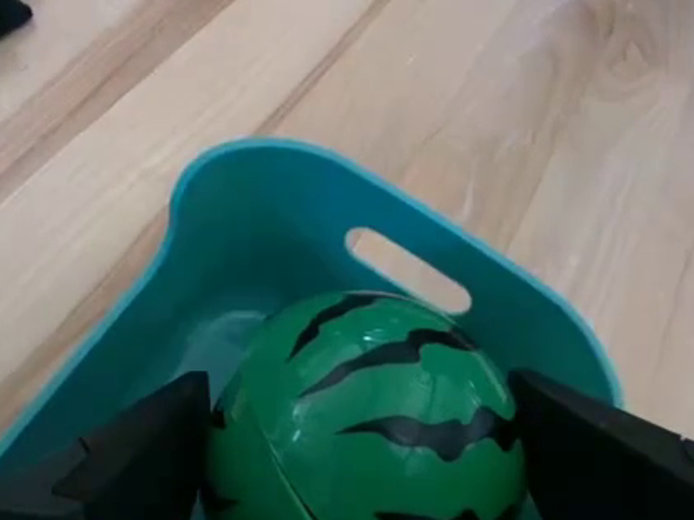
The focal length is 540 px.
distance, fingertips to the dark green striped ball seen at (370, 431): 3.1 centimetres
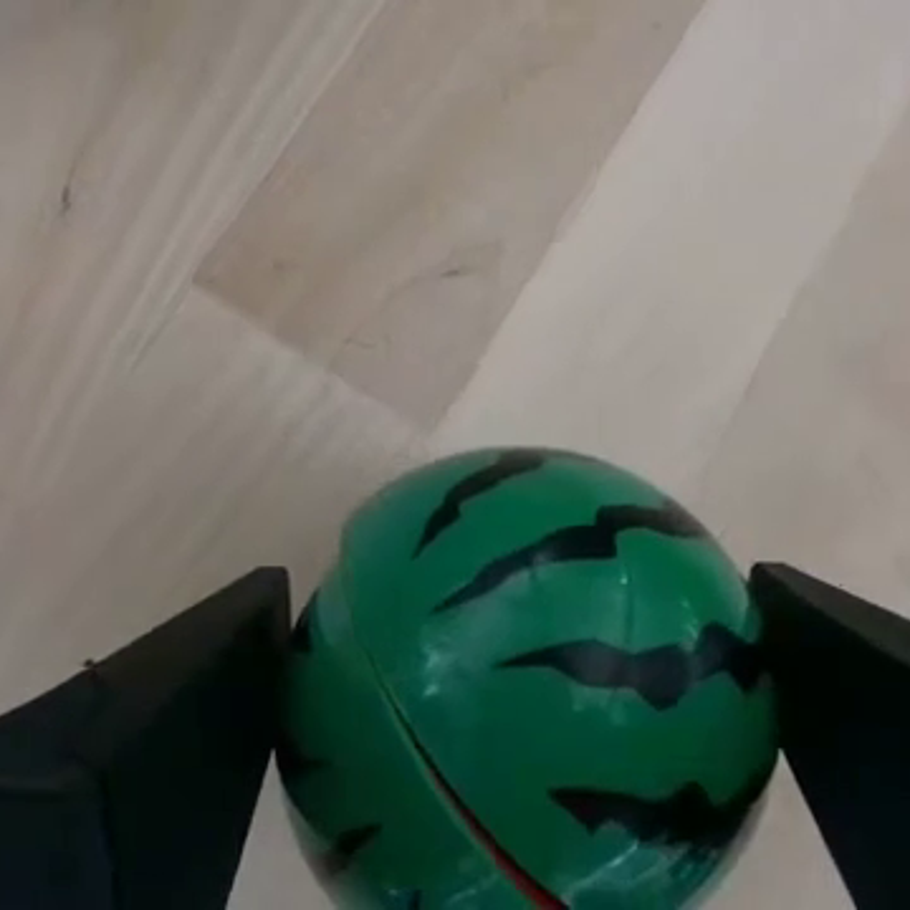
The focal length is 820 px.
distance, fingertips to the dark green striped ball: 3.2 centimetres
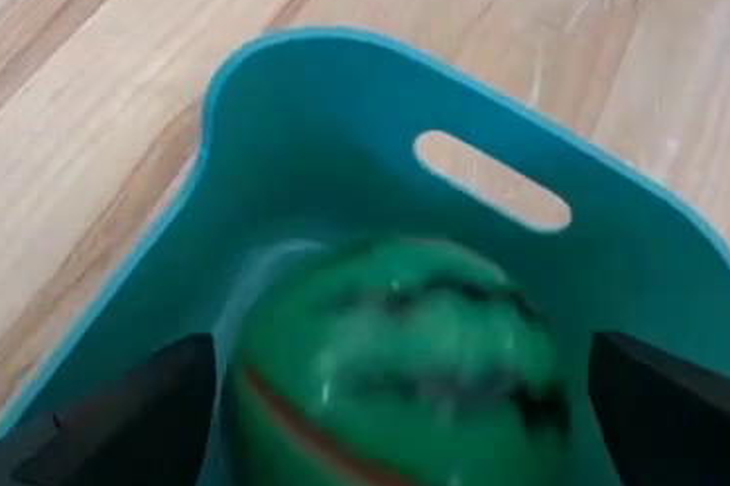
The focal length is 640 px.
distance, fingertips to the dark green striped ball: 1.5 centimetres
